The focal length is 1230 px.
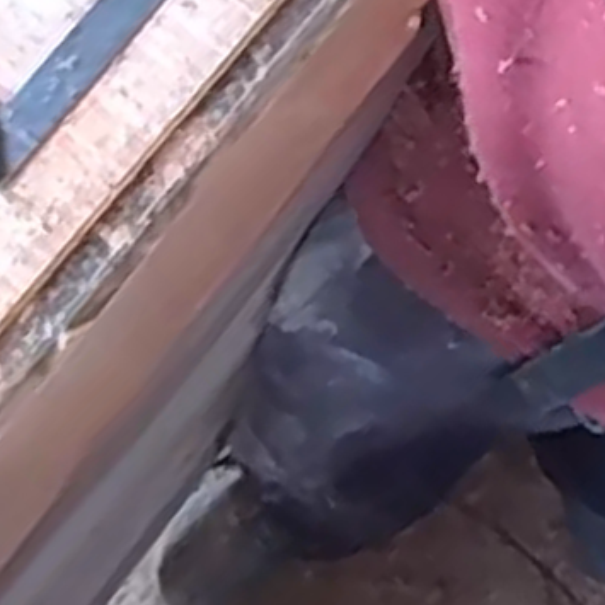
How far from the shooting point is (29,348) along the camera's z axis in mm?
863

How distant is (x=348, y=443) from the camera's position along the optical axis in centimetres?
85.1

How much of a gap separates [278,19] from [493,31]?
600mm

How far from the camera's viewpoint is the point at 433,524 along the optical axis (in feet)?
4.27

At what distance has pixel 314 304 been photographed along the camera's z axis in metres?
0.66

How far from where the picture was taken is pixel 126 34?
0.89 metres

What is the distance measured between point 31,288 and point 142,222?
9.0 cm

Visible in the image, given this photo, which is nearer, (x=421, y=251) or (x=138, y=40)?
(x=421, y=251)

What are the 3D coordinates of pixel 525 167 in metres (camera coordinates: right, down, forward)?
(0.071, -0.043, 0.388)

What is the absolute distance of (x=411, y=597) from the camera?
128.5 cm

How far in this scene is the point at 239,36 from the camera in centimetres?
89.1

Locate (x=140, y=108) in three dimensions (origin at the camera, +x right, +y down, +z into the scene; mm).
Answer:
(-115, -138, 873)

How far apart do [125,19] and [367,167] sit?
390 mm

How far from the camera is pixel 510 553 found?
4.212ft

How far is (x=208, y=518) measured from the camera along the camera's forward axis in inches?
49.71

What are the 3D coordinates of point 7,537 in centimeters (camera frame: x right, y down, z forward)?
(-10.1, 8.1, 43.7)

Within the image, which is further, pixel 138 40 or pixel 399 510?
pixel 399 510

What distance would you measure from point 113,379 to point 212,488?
33.39 inches

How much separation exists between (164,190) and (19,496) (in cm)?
47.4

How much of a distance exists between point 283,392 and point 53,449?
32.3cm

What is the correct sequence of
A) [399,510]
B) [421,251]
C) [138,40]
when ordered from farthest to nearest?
[399,510]
[138,40]
[421,251]

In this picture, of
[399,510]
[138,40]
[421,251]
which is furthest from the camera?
[399,510]
